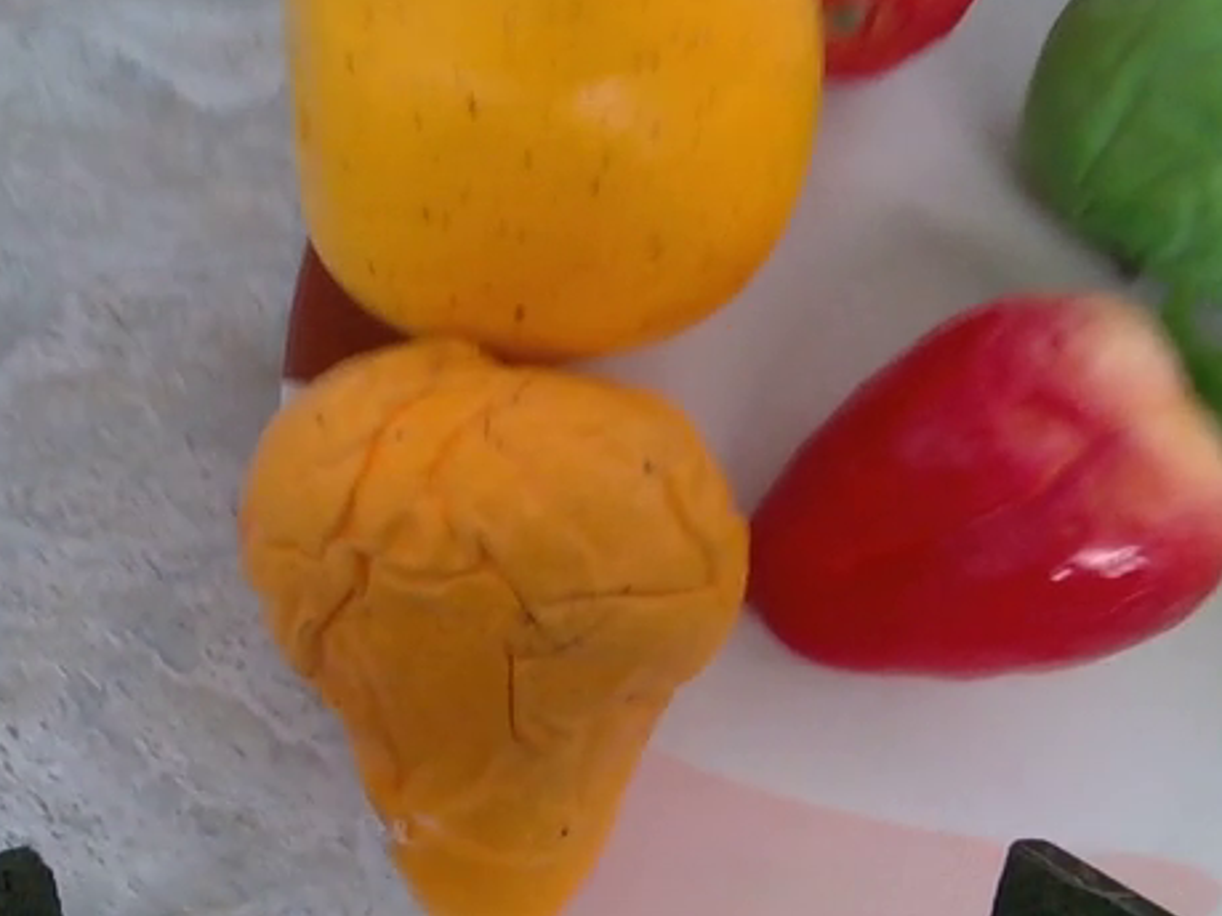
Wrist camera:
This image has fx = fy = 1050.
Turn the picture a full 360 degrees. Is the wrinkled orange toy fruit @ x=501, y=619 now to the right or left of the glossy red strawberry-shaped toy fruit @ x=994, y=485? -> left
If a sideways scanning beam hits the green toy fruit @ x=1220, y=83 after the smooth yellow toy fruit @ x=555, y=113, is it travelling toward the left or right? -> right
Would shifting the glossy red strawberry-shaped toy fruit @ x=994, y=485 to the right, in the camera's view, reduce its clearance from the green toy fruit @ x=1220, y=83? -> yes
